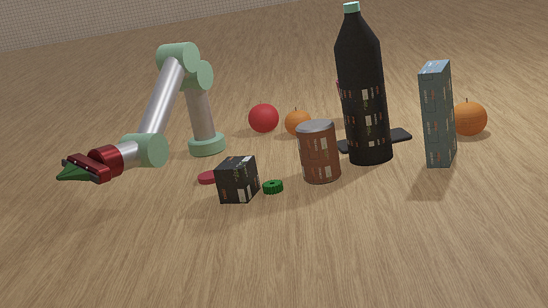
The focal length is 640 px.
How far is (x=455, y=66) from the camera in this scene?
1890 millimetres

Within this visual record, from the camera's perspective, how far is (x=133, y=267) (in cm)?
102.0

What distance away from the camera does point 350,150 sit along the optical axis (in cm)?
127.4

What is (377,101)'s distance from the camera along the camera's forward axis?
122.0cm

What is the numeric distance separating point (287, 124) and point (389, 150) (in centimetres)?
31.3

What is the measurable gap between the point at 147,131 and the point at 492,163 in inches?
25.64

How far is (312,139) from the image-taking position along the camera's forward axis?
1178 mm

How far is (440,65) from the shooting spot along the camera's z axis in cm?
117.0

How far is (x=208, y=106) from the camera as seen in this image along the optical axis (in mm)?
1484

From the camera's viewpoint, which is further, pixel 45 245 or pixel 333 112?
pixel 333 112

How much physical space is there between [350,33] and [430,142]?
0.249m

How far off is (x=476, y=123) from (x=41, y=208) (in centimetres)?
91.4

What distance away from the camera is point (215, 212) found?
1.172m

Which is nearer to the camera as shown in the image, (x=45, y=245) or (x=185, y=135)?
(x=45, y=245)

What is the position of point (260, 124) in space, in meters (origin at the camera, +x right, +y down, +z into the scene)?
(-0.032, -0.070, 1.556)

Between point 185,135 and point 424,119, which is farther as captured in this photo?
point 185,135

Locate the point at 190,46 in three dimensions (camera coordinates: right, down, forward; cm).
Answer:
(-18.2, -23.4, 140.3)

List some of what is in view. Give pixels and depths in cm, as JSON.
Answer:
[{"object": "gear", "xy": [273, 187], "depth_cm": 120.2}, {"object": "cap", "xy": [206, 178], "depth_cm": 131.9}, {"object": "box", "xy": [236, 179], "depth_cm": 117.4}]
